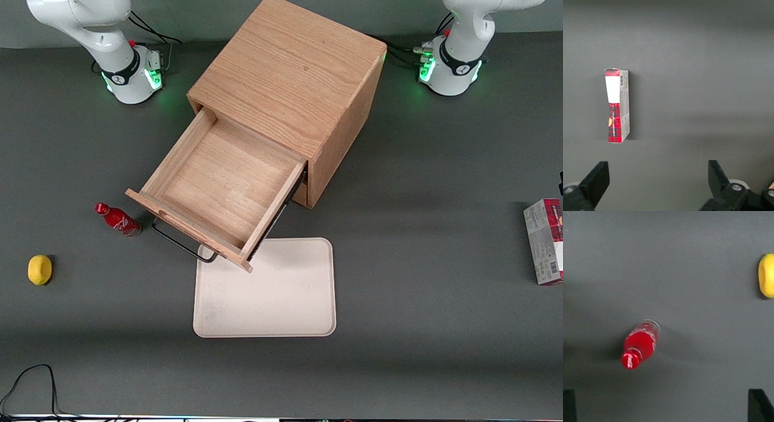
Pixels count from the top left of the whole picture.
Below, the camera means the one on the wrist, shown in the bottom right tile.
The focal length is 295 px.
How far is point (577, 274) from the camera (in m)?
0.615
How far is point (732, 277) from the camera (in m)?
0.602
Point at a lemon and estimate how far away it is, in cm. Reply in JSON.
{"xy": [771, 275], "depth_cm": 54.9}
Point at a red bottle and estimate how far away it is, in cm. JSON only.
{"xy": [640, 346], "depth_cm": 47.3}
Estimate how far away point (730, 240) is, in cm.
59.4
